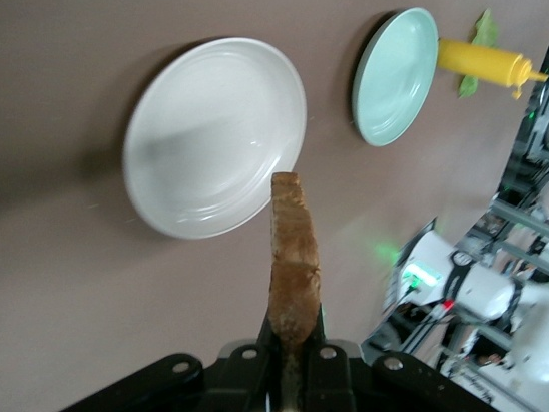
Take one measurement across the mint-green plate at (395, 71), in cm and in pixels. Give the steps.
True size: about 19.6 cm
Edges: (371, 143), (416, 8)
Apparent size = sqrt((416 - 371)^2 + (143 - 8)^2) = 142 px
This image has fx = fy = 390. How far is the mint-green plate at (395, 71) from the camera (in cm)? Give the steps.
Distance = focal length * true size / apparent size = 390 * 19.6 / 142 = 53.8 cm
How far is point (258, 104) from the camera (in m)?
0.401
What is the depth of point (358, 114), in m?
0.525
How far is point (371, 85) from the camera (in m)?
0.543
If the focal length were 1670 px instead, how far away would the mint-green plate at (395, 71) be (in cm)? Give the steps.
Distance = focal length * true size / apparent size = 1670 * 19.6 / 142 = 230.5 cm
